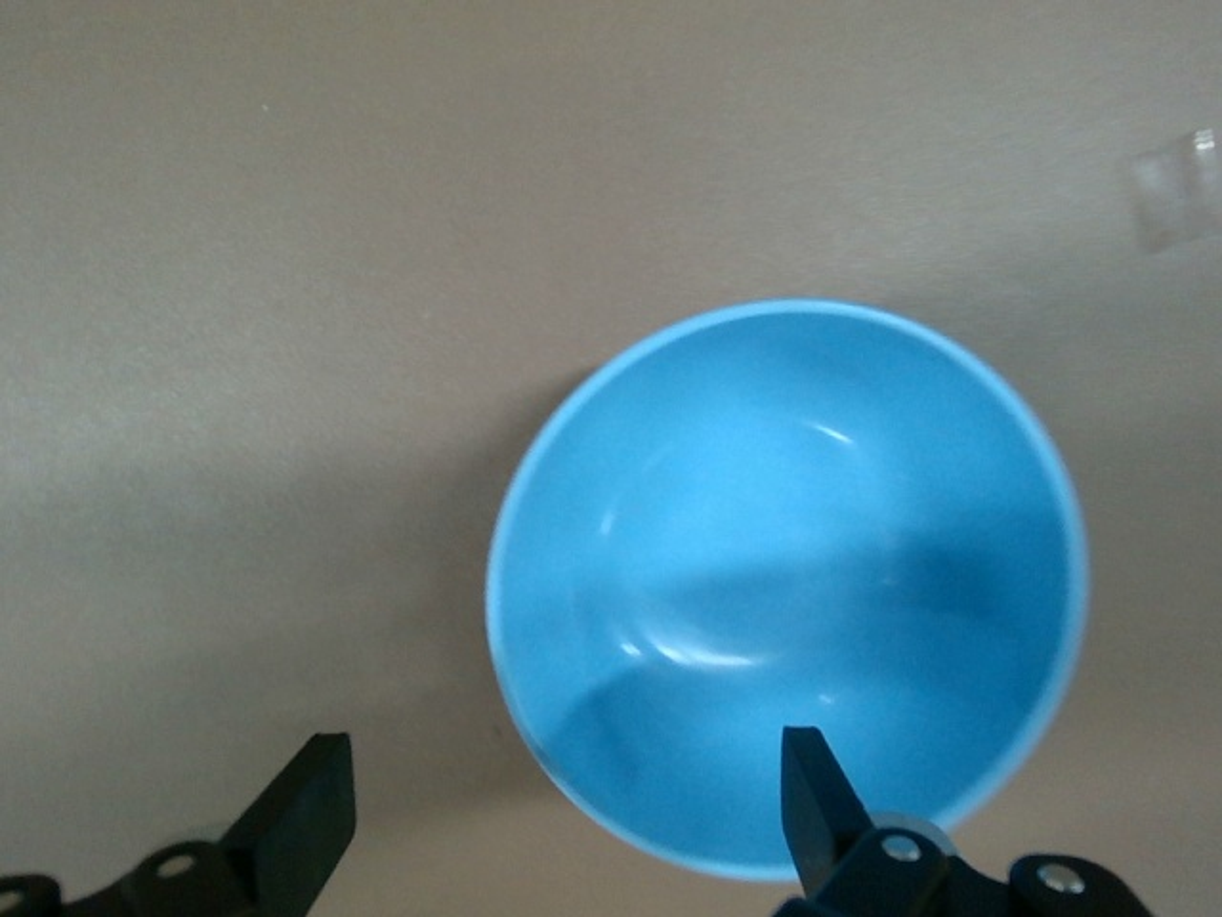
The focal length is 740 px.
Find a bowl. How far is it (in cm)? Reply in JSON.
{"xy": [787, 583], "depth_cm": 21.0}
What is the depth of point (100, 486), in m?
0.211
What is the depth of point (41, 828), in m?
0.225
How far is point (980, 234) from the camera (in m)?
0.207
